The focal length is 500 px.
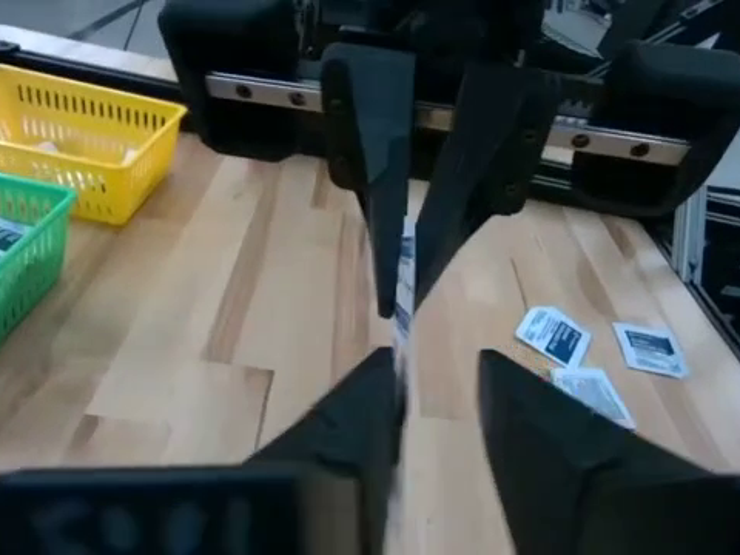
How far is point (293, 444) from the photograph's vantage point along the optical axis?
6.5cm

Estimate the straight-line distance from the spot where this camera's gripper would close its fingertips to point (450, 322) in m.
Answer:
0.254

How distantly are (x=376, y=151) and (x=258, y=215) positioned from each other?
281 millimetres

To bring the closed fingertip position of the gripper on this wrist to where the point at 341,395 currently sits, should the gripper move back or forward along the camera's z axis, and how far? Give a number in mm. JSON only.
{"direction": "back", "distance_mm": 28}

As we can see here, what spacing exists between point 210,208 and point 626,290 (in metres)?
0.366

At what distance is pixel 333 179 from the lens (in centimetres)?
19.1

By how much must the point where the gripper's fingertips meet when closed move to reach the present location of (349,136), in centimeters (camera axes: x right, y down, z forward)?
(-2.2, -6.6, 5.5)

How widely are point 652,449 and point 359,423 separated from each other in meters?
0.039

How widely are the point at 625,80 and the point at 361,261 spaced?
26.3cm

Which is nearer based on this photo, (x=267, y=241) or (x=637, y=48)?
(x=637, y=48)

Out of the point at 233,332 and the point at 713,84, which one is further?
the point at 233,332

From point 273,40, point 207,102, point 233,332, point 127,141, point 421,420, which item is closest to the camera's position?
point 273,40

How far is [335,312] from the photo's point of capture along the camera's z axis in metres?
0.345

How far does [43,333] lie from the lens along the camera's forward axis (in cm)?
28.6

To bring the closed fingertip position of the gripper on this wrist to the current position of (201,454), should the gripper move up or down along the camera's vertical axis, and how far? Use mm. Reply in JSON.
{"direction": "down", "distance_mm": 67}

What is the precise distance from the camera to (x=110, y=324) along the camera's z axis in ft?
0.984

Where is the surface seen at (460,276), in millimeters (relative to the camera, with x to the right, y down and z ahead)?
(74, -1, 404)

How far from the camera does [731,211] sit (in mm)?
577

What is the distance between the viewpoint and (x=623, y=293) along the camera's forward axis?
434 mm

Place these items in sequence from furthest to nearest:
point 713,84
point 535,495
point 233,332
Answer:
point 233,332
point 713,84
point 535,495

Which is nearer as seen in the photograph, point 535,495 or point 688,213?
point 535,495

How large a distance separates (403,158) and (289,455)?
105 millimetres

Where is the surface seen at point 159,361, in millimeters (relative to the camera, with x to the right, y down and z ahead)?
(-119, 48, 287)

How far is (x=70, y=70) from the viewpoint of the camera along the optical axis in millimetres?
518

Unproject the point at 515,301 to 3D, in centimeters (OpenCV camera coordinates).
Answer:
(11.6, 1.9, 39.3)

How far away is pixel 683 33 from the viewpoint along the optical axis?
1.590 ft
